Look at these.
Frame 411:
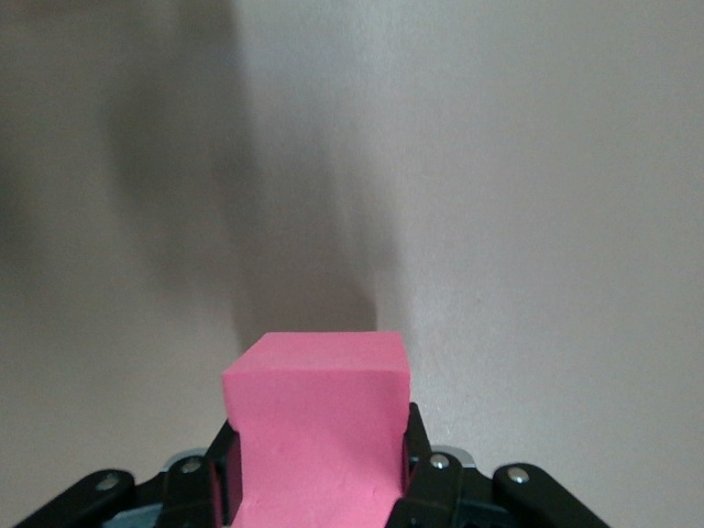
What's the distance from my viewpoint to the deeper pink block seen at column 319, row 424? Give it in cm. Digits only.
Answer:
12.7
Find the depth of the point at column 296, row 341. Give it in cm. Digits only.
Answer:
17.2
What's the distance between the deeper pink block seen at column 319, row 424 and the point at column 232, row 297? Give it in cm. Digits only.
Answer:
11.5
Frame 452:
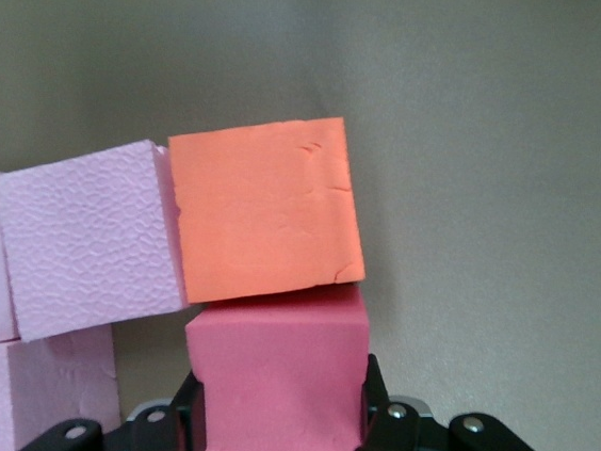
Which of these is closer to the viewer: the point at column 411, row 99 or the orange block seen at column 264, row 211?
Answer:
orange block seen at column 264, row 211
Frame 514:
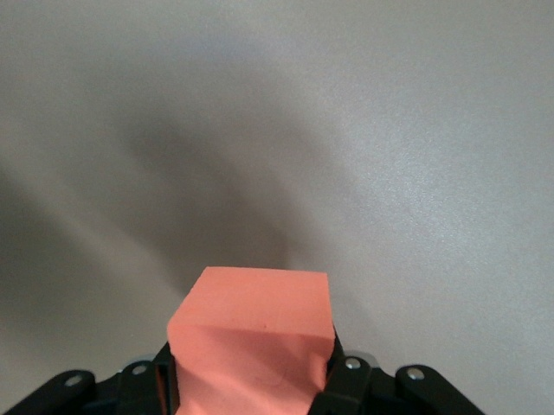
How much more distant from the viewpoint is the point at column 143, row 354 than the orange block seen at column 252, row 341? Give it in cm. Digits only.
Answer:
12.4
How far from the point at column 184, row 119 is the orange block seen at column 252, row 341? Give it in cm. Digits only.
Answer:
14.4
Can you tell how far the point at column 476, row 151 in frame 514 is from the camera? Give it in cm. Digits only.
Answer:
19.5
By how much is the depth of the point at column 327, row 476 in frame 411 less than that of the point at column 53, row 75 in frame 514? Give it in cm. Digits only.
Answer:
8.3
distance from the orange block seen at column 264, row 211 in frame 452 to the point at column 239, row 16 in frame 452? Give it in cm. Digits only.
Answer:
12.5
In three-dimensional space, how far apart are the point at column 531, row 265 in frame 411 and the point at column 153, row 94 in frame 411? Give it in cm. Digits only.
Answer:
21.9
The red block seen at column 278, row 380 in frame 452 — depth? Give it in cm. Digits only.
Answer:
12.8
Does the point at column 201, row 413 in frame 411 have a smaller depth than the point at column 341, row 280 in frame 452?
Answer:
nope
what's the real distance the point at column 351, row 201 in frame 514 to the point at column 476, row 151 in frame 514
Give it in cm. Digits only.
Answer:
7.7
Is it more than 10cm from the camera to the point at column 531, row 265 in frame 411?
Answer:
yep
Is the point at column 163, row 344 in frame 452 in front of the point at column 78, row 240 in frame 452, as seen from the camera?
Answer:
nope
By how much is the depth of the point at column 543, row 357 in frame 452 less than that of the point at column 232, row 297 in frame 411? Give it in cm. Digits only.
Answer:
3.9
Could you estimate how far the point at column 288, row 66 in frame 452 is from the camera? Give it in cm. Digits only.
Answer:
20.6
